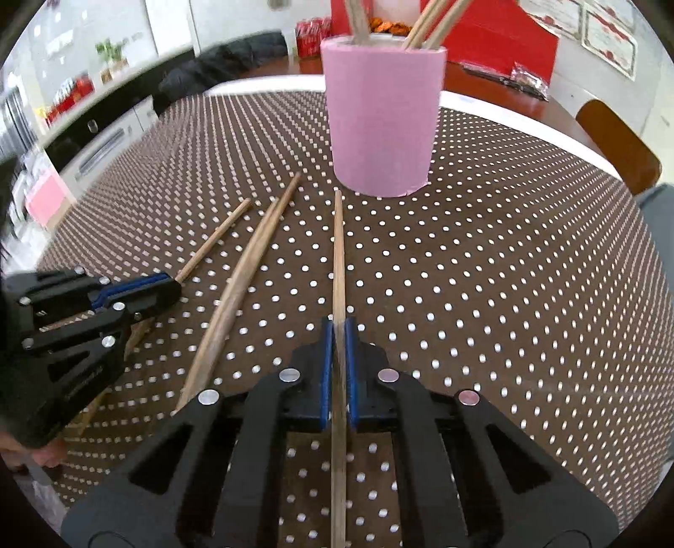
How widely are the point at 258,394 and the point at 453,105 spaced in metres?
0.379

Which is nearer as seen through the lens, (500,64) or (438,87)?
(438,87)

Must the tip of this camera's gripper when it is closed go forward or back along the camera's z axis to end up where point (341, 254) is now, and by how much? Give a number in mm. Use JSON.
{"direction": "forward", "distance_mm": 21}

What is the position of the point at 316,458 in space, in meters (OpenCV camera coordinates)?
(-0.010, 0.089, 0.091)

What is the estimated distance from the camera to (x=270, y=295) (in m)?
0.141

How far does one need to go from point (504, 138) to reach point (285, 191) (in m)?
0.257

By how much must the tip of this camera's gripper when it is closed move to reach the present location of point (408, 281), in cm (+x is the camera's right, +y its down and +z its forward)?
(3.8, -2.4, 1.3)

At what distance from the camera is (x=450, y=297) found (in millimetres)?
133

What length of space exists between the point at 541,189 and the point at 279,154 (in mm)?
252

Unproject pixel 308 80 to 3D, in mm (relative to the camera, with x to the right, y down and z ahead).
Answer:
(-49, -305, 364)

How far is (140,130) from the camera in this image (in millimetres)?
789

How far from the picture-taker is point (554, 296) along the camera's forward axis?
0.408 feet

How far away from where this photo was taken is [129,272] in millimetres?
156

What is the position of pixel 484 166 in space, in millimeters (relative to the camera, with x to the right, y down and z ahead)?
(136, -87, 202)

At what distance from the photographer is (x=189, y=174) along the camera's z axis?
221mm

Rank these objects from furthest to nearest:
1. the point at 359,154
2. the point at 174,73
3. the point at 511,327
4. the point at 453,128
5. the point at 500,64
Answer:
1. the point at 500,64
2. the point at 174,73
3. the point at 453,128
4. the point at 359,154
5. the point at 511,327

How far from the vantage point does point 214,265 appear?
0.156m

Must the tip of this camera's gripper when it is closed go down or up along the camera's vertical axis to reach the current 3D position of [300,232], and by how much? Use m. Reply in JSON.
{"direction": "up", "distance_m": 0.054}

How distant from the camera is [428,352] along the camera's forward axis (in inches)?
4.62

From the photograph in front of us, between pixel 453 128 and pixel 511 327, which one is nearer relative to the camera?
pixel 511 327

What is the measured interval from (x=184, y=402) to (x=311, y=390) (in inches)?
3.31

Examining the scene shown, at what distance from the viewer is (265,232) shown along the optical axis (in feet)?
0.537

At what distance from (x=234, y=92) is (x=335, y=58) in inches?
14.46

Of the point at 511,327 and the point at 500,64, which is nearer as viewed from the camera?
the point at 511,327

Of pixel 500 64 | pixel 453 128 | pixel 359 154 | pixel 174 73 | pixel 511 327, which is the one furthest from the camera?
pixel 500 64

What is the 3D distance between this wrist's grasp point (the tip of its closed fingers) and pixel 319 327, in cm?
1.1

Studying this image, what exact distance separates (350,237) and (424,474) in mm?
136
